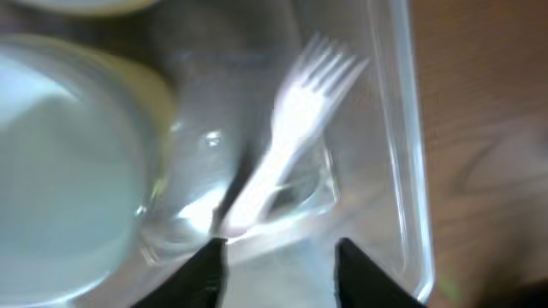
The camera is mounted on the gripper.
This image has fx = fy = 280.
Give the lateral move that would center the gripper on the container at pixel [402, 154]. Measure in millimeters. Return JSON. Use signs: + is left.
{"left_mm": -106}
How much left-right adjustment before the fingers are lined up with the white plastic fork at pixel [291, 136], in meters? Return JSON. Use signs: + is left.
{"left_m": -0.012}
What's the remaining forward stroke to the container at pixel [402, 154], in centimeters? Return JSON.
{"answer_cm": 13.8}
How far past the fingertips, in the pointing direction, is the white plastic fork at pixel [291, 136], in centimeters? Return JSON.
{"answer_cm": 12.3}
